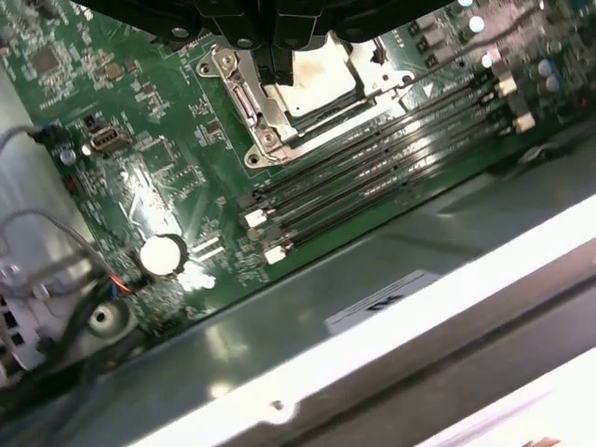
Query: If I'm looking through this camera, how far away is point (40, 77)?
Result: Approx. 19.7 centimeters
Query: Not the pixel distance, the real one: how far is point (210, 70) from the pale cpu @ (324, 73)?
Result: Approx. 6.1 centimeters
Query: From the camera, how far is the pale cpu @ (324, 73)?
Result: Approx. 19.1 centimeters
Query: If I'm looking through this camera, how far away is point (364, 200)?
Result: Approx. 19.9 centimeters
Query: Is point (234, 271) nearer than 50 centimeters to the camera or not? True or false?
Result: True
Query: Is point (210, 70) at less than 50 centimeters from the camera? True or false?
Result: True
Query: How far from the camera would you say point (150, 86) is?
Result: Approx. 19.7 centimeters
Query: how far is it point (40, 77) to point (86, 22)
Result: Approx. 3.9 centimeters
